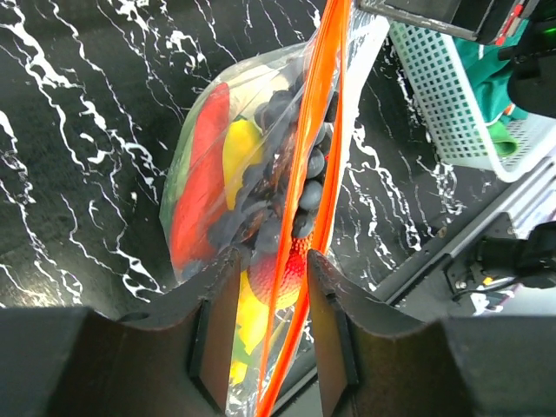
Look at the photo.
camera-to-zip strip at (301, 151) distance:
7 in.
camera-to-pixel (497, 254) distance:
21 in.
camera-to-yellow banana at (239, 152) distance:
8 in.
